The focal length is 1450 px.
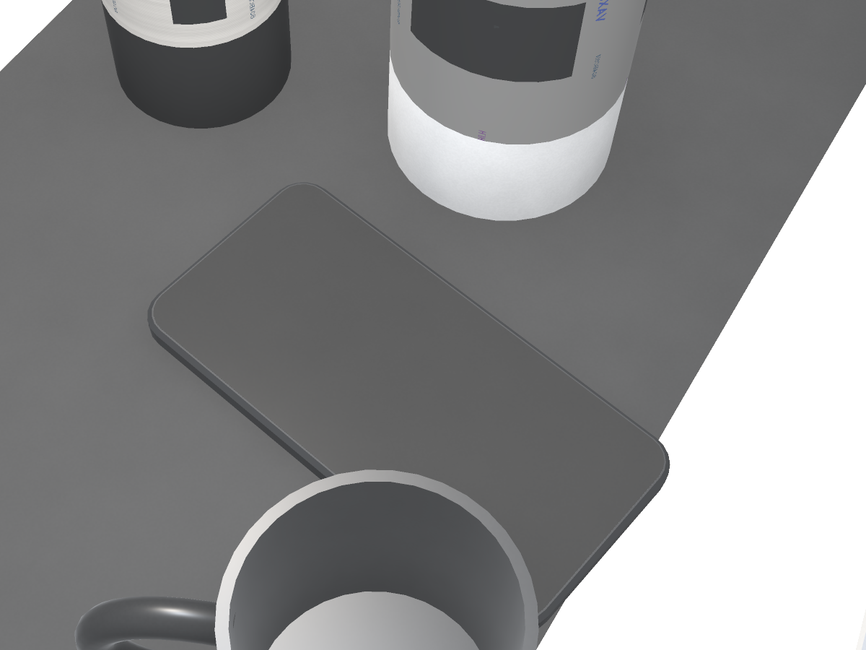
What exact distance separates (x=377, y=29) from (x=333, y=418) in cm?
15.9

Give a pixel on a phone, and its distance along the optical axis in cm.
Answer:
[406, 381], 42.9 cm

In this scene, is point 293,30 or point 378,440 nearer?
point 378,440

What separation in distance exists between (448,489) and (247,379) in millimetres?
109

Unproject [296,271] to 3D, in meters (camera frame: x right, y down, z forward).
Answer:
(-0.042, -0.017, 0.447)

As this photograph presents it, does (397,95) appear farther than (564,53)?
Yes

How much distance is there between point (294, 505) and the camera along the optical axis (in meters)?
0.333

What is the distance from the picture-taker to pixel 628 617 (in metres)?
0.403

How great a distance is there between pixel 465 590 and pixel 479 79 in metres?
0.145

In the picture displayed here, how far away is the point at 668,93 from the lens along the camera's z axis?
0.501m

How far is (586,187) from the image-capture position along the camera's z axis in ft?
1.557

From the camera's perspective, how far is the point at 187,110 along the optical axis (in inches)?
18.72

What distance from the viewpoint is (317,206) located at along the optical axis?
0.460 metres

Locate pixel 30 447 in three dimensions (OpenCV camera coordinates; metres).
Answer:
(-0.117, 0.036, 0.421)

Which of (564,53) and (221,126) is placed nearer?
(564,53)

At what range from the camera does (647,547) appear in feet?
1.359

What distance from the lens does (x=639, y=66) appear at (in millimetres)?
507

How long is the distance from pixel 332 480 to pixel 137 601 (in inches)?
2.05
